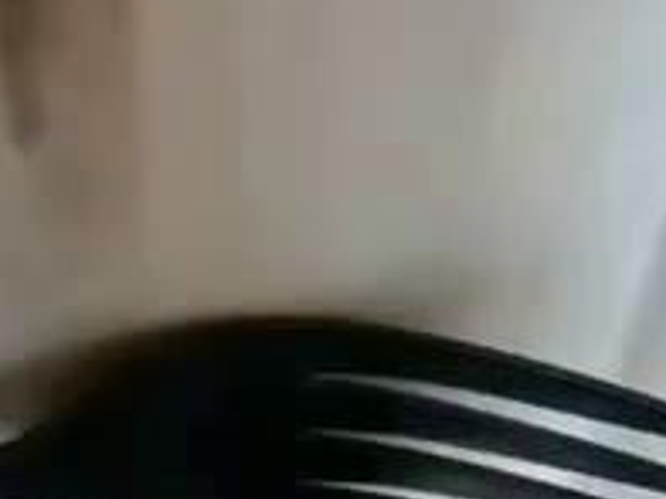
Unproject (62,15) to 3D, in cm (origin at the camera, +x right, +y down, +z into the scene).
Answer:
(-1.7, -1.4, 6.8)

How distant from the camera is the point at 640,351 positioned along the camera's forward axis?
102 mm

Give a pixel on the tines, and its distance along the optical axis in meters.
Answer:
[487,480], 0.104 meters

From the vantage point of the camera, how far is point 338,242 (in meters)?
0.085

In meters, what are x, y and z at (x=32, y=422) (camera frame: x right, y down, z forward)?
(-0.025, 0.014, 0.087)

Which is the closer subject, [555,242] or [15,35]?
[15,35]

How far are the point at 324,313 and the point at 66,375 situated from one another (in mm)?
21

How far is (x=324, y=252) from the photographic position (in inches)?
3.34

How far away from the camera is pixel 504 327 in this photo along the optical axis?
0.312 feet

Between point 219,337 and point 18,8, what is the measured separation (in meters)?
0.031

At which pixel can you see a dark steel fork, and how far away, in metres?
[120, 473], 0.091 metres

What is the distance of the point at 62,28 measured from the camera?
0.069 meters

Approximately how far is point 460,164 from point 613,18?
0.014 meters

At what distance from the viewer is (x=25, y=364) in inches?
3.27

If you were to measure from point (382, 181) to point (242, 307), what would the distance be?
14 mm

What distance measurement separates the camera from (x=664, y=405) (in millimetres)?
103

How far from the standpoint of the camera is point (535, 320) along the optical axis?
0.095 meters
